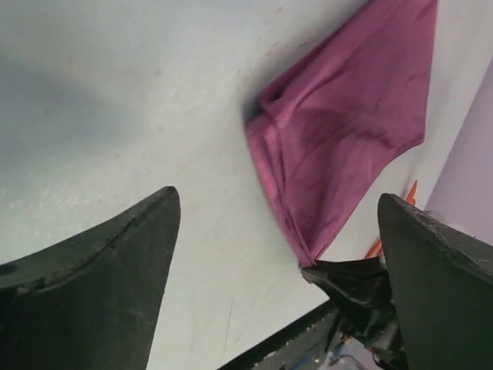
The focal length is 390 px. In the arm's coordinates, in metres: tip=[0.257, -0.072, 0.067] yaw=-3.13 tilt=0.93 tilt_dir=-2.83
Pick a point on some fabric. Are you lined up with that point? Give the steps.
Fabric: at (337, 124)
Spot straight below the gripper: (172, 143)
Offset right in the picture ≈ 0.143 m
Offset up in the picture ≈ -0.060 m (measured in the arm's xy plane; from this camera angle, the point appears above the landing spot)
Picture right, in the arm's axes = (cos(yaw), sin(yaw)) = (cos(-3.13), sin(-3.13)) = (-1.000, -0.012)
Picture up, in the arm's axes = (-sin(yaw), cos(yaw)) = (0.012, -1.000)
Move = offset right * picture right + offset up * picture up = 0.143 * (-1.000, -0.012) + (-0.060) * (0.012, -1.000) = (-0.144, 0.058) m
Goal = tip + move = (0.257, -0.072) + (-0.144, 0.058) = (0.113, -0.014) m
Length of the move = sqrt((-0.144)^2 + 0.058^2) = 0.155 m
Lined up (within 0.02 m)? 0.155 >= 0.02, so no
